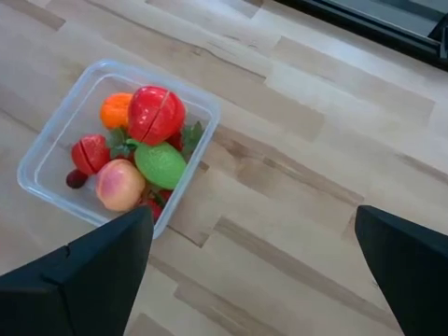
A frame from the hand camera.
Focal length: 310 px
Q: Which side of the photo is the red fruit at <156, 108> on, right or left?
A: Left.
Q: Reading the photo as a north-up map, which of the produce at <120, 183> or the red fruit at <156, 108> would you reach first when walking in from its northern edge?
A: The red fruit.
